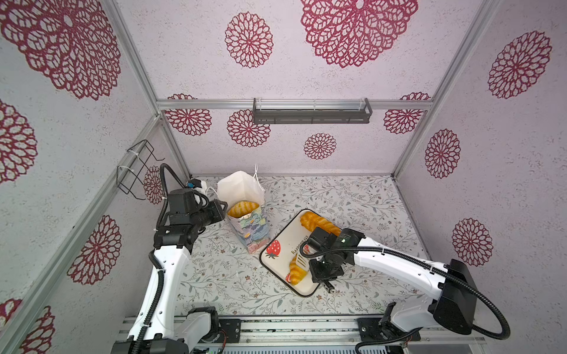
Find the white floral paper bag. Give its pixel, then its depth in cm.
(245, 202), 94.5 cm
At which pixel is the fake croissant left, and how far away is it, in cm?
(240, 207), 93.4 cm
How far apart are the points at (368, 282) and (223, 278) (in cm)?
57.5
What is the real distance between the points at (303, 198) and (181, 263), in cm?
74.7
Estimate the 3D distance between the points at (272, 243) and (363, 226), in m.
0.440
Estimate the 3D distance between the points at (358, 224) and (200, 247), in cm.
72.8
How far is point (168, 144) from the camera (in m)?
1.078
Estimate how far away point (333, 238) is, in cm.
62.2
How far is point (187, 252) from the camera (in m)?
0.512
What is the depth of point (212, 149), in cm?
114.8
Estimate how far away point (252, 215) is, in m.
0.773
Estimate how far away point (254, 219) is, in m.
0.803
